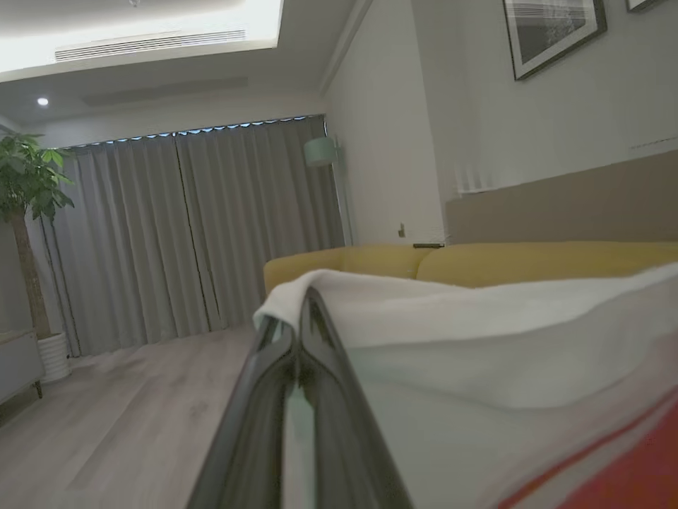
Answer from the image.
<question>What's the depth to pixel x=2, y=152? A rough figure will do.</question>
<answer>2.2 m</answer>
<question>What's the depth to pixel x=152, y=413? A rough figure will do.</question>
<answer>1.7 m</answer>
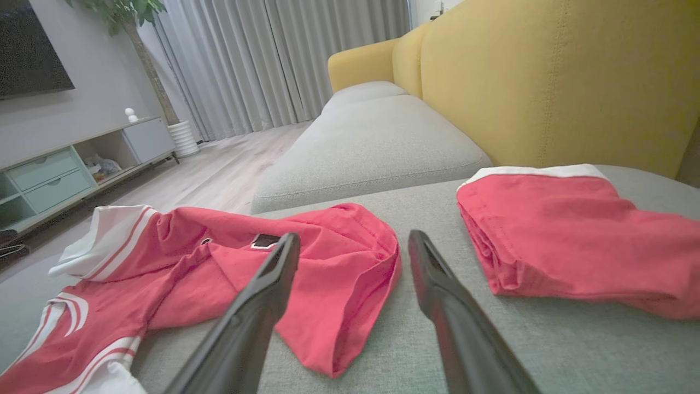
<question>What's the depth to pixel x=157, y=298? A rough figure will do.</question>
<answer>0.2 m</answer>
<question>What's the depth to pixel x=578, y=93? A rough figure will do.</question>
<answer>0.4 m</answer>
